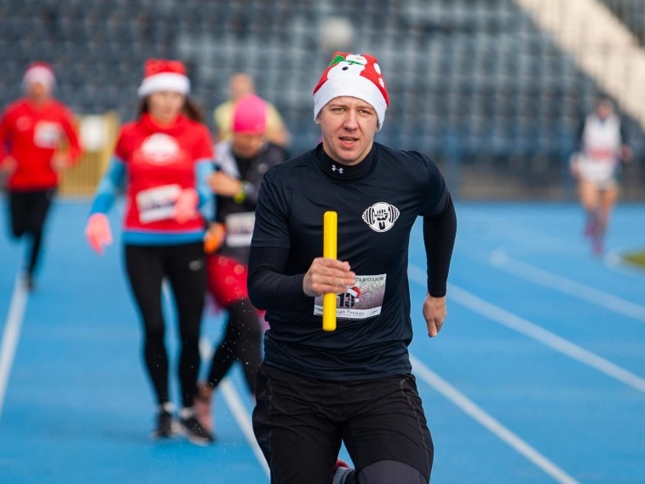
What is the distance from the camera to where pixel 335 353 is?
8106mm

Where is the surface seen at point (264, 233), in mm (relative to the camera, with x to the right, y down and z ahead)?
(-180, -25, 7882)

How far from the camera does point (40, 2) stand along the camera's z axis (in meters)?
56.1

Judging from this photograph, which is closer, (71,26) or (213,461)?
(213,461)

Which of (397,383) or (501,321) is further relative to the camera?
(501,321)

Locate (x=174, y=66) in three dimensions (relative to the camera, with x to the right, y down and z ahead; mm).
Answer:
(-837, -988, 14291)

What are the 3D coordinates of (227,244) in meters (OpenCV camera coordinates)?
(-0.55, 0.02, 14.69)

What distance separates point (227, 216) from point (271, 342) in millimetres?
6364

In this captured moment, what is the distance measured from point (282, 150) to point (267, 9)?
4340 cm

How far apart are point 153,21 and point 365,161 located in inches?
1907

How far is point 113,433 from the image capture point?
48.8ft

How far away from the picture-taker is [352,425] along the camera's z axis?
8.08 metres

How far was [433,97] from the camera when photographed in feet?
192

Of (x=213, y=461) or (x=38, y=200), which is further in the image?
(x=38, y=200)

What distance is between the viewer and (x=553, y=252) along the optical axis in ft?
121

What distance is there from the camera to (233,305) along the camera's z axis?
47.8ft

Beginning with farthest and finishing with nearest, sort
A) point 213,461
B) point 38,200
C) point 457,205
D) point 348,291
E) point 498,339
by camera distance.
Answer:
point 457,205, point 38,200, point 498,339, point 213,461, point 348,291

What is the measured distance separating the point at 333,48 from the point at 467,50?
361 cm

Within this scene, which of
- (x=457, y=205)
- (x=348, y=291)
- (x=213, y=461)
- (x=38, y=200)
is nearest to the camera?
(x=348, y=291)

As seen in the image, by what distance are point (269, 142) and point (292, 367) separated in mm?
6828

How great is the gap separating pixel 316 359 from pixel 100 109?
153 feet

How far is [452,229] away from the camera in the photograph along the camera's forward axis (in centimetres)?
881

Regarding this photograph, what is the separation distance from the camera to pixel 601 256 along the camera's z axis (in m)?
35.8
